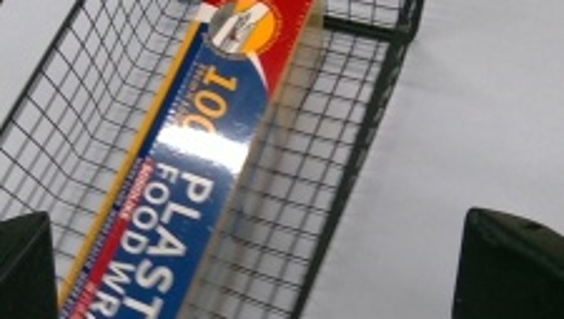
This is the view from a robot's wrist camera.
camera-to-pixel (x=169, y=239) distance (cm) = 21
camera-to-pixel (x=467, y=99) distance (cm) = 29
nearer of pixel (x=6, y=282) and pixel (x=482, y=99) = pixel (x=6, y=282)
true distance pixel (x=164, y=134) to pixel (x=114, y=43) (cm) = 13
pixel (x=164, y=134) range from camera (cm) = 23
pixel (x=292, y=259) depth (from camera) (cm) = 26
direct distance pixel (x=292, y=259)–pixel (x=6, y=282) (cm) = 20
